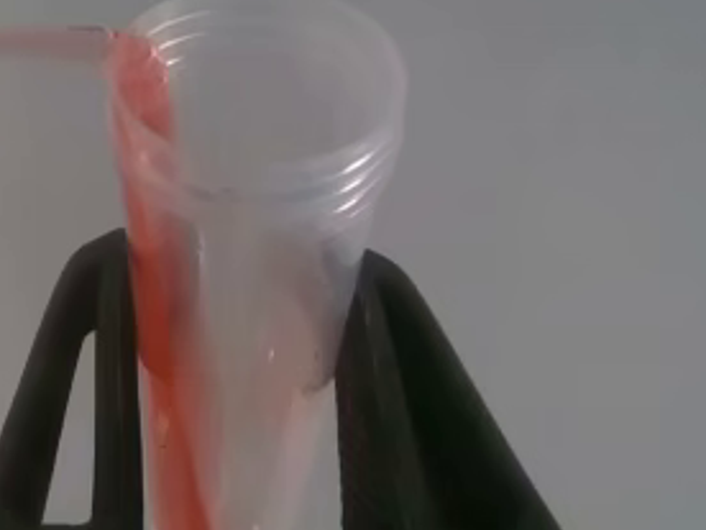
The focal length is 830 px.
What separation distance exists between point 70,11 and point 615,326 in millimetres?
225

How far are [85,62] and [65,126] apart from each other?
0.92 inches

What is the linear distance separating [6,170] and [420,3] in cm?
15.2

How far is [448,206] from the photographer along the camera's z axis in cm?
30.9

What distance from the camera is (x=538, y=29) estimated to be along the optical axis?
29.5 centimetres

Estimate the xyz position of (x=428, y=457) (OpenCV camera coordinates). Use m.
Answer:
(0.008, 0.020, 0.092)

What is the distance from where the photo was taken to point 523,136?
12.01 inches

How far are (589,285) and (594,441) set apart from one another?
6.5cm

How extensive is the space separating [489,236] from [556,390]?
0.223 ft

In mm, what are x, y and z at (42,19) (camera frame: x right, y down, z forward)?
(-104, -83, 268)

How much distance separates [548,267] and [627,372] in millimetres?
54

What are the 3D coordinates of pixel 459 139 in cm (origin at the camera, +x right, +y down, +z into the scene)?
(3.4, -4.3, 30.2)

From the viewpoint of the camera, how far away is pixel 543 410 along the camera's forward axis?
34.0cm

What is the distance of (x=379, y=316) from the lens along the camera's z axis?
0.109 m

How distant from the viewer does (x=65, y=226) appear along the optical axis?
0.289m

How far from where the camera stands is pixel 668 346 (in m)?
0.338

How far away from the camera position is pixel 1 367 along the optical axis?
0.990 feet

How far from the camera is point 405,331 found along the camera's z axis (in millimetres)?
106
